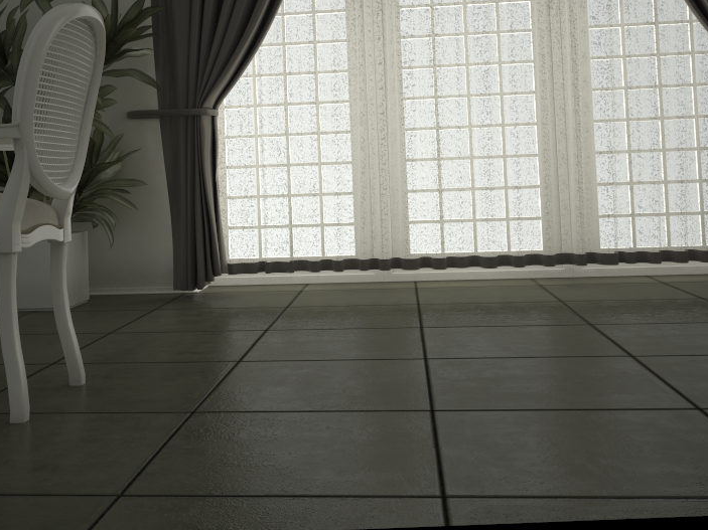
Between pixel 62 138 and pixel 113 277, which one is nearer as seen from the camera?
pixel 62 138

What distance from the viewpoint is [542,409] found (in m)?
2.21

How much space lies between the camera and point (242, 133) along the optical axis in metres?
4.58

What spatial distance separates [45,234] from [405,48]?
8.43ft

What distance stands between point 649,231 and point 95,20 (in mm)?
3089

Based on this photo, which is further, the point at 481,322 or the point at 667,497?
the point at 481,322

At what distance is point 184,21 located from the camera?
4.34 metres

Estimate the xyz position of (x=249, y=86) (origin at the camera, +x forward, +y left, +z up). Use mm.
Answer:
(4532, 542, 921)

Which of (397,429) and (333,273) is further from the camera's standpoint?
(333,273)

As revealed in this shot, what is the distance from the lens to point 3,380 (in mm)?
2671

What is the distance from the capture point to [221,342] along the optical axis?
10.5ft

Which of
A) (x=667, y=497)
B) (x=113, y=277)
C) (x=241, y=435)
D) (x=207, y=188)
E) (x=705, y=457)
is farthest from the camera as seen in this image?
(x=113, y=277)

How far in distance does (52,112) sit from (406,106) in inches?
97.8

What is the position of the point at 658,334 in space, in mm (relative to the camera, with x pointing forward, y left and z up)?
(3148, -1025, -226)

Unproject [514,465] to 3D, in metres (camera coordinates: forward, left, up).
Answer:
(1.81, -0.31, -0.38)

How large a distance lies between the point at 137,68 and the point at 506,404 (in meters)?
3.14

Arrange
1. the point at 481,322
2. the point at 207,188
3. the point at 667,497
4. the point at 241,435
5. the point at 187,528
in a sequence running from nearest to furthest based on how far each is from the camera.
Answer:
the point at 187,528, the point at 667,497, the point at 241,435, the point at 481,322, the point at 207,188

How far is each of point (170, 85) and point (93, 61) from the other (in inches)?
79.5

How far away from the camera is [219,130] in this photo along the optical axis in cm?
460

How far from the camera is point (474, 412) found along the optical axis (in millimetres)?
2195

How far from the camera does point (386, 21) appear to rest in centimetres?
446

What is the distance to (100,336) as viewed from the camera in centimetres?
341

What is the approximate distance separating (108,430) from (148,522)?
605 millimetres
